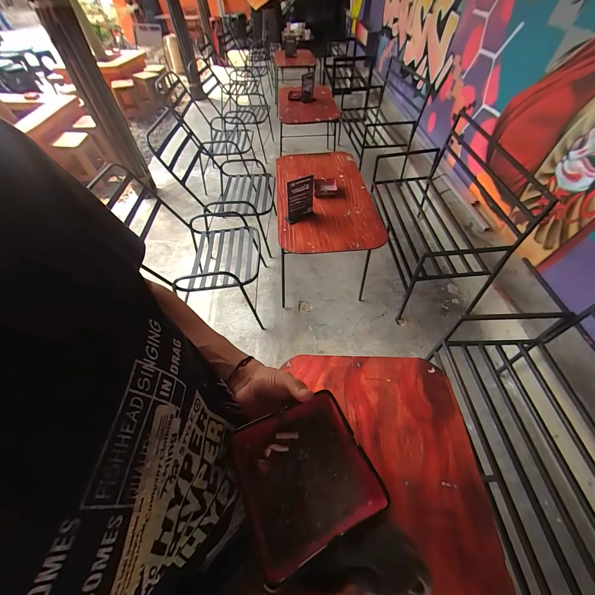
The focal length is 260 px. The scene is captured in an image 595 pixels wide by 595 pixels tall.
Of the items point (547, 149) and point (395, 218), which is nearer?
point (547, 149)

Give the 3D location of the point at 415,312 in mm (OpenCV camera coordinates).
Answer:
(829, 109, 1850)

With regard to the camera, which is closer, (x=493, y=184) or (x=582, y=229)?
(x=582, y=229)

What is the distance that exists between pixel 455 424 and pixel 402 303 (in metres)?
1.10

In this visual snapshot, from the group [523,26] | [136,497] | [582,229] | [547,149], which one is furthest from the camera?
[523,26]

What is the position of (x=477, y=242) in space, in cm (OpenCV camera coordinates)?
(131.7, -40.4, 191.8)

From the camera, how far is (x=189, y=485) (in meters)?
0.25

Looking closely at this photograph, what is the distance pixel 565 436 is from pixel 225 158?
2883 mm

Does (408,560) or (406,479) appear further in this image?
(406,479)

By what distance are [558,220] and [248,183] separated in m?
2.27

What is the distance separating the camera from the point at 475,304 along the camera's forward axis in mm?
1608

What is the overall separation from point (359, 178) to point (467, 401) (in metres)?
1.43

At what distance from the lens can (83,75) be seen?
1.84 m

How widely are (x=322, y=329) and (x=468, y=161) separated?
5.760 feet

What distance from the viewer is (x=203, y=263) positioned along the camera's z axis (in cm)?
205.8

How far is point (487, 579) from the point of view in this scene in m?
0.56

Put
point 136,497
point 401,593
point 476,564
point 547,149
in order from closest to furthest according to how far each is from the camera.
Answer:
point 136,497 → point 401,593 → point 476,564 → point 547,149

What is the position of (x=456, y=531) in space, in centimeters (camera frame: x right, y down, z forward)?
(37.8, 55.4, 62.4)

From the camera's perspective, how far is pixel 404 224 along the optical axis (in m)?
2.36

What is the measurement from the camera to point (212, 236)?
1.95 meters

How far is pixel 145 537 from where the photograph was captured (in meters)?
0.19

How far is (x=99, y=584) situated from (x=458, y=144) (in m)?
2.86

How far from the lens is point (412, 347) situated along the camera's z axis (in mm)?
1579
